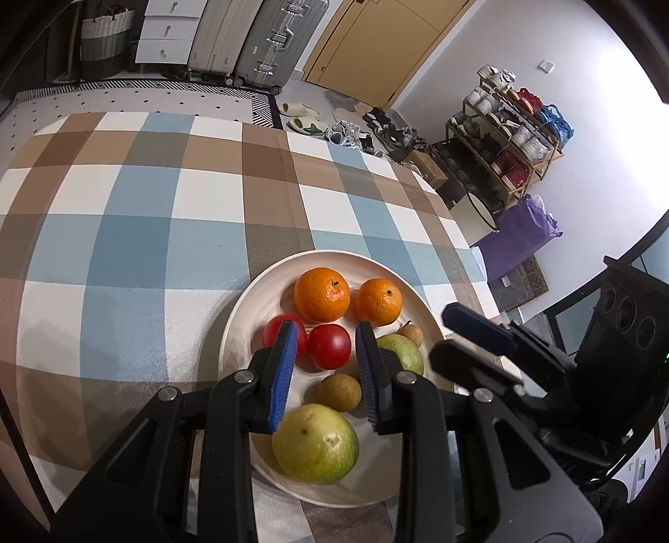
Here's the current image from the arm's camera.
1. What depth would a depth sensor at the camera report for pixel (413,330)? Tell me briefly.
That's 20.7 cm.
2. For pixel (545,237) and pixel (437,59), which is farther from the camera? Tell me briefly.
Pixel (437,59) is the more distant one.
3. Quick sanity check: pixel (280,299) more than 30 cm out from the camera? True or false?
false
